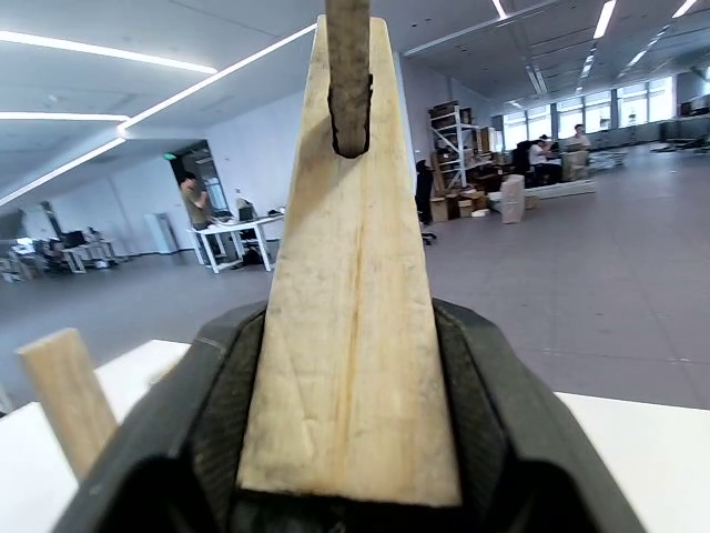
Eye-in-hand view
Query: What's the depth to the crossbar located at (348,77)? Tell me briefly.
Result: The crossbar located at (348,77) sits about 9 centimeters away.
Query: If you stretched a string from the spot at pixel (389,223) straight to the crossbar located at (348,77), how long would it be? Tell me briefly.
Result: Looks like 4 centimeters.
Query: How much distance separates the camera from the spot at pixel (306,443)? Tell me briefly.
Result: It's 7 centimeters away.
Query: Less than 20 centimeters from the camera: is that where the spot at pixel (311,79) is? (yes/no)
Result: yes
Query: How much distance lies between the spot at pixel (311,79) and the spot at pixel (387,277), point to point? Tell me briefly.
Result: Just about 9 centimeters.
